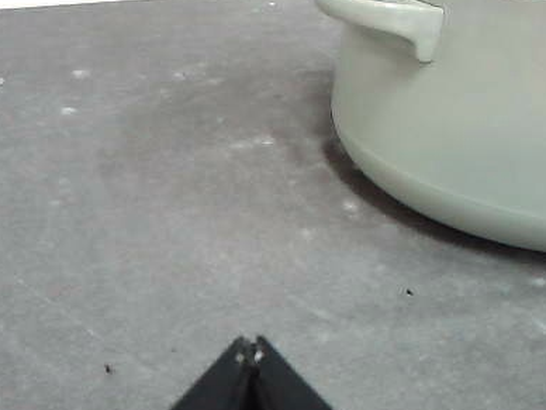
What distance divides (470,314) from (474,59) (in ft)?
0.379

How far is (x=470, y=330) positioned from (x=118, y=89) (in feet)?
1.091

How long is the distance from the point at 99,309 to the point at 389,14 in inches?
7.35

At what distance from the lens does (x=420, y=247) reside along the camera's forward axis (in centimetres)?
34.3

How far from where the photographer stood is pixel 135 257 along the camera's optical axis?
326 mm

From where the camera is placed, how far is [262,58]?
1.865 ft

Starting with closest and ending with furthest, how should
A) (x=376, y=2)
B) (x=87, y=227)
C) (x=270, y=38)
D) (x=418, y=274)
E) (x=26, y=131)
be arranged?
(x=376, y=2), (x=418, y=274), (x=87, y=227), (x=26, y=131), (x=270, y=38)

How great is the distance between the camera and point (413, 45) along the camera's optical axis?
30.0 centimetres

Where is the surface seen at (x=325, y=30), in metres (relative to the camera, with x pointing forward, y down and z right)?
(0.636, -0.171, 0.051)

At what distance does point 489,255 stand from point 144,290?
7.02 inches

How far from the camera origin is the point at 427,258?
1.099 ft

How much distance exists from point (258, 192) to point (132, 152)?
94mm

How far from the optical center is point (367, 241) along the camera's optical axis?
345 mm

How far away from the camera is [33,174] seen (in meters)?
0.389

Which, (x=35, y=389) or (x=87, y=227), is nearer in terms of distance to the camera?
(x=35, y=389)

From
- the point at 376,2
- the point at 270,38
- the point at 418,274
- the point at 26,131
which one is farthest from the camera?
the point at 270,38

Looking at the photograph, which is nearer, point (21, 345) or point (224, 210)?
point (21, 345)

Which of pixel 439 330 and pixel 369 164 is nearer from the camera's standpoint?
pixel 439 330

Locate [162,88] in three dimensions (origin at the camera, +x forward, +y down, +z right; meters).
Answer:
(0.508, -0.093, -0.088)

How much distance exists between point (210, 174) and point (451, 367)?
0.191m

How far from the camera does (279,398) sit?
101mm

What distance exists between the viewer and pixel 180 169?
0.402 m

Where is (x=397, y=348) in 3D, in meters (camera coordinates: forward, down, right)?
(0.281, 0.063, 0.055)
